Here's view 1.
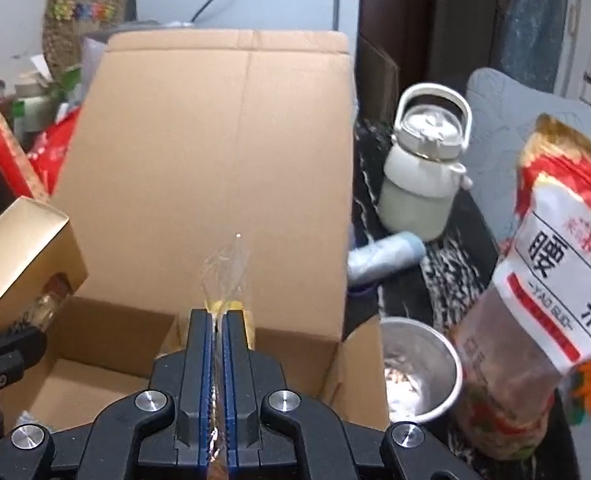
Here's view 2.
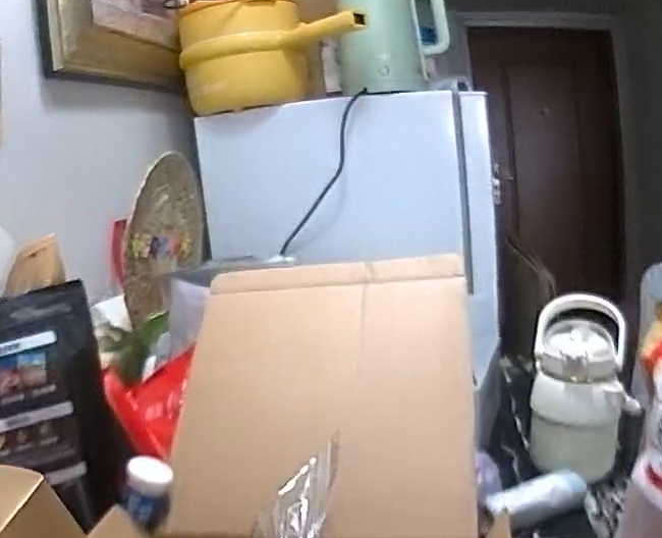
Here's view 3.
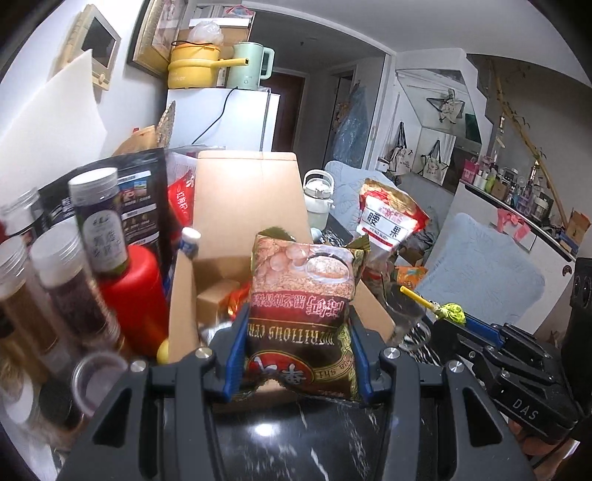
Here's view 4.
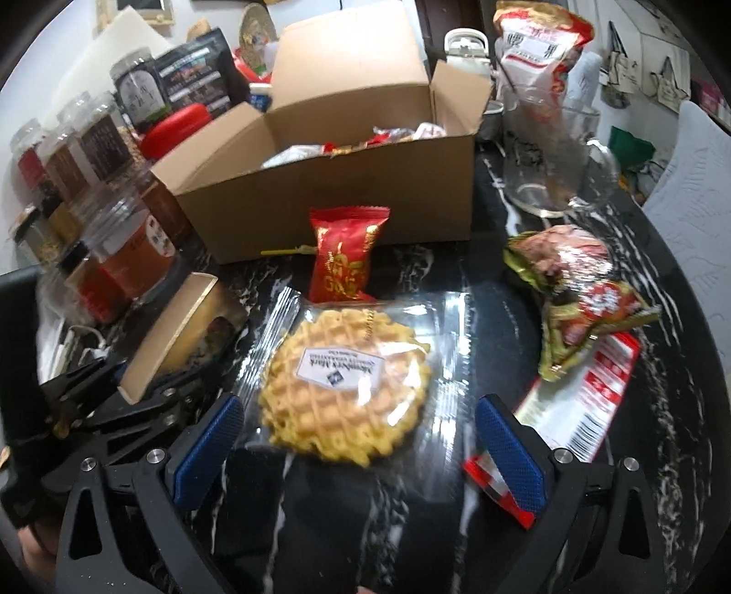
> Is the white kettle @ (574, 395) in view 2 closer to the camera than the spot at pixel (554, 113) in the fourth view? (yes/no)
no
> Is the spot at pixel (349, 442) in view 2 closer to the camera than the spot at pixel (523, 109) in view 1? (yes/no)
yes
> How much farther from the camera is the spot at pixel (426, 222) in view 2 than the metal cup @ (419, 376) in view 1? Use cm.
75.3 cm
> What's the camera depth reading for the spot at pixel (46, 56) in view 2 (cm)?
80.1 cm
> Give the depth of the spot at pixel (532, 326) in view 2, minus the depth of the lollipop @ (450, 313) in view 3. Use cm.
95.8 cm
